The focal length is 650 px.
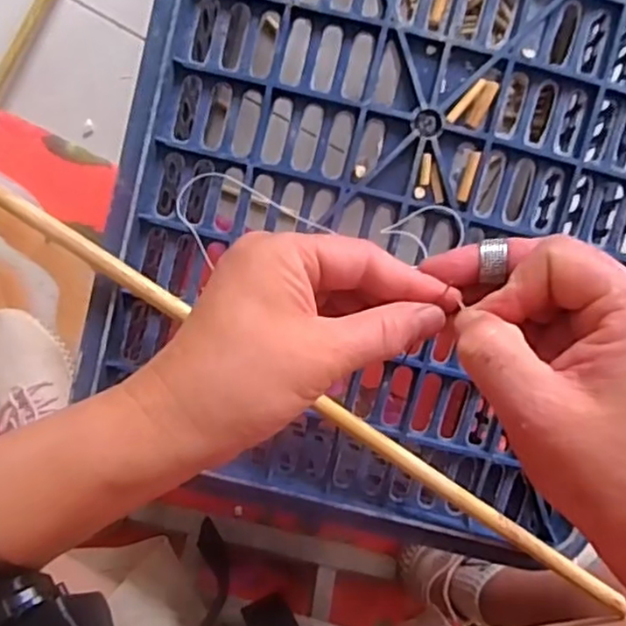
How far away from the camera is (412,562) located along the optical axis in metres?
0.648

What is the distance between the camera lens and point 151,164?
0.380m

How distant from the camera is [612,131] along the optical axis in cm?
40.4

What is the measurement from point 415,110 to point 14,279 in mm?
445

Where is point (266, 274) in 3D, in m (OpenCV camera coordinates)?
(-0.018, -0.013, 0.239)

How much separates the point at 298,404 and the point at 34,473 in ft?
0.308

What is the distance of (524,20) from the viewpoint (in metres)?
0.391

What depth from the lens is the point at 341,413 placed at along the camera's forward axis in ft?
1.224

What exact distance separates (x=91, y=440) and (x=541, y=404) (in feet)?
0.497

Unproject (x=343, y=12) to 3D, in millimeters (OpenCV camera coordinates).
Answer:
(16, -166, 382)

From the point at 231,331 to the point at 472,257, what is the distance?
10.3 cm

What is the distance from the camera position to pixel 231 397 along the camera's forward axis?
8.72 inches

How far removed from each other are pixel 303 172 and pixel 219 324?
0.593 ft

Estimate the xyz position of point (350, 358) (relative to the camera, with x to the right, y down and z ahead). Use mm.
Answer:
(13, 18, 240)

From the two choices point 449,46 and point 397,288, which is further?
point 449,46

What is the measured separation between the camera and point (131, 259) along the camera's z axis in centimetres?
37.6

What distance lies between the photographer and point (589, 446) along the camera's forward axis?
21.2cm

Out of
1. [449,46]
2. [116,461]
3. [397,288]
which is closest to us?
[116,461]

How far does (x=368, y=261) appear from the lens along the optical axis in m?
0.257

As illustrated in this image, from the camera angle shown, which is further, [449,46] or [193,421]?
[449,46]

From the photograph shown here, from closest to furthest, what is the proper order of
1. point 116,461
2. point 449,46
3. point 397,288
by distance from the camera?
point 116,461 → point 397,288 → point 449,46

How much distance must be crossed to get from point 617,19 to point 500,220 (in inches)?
4.99
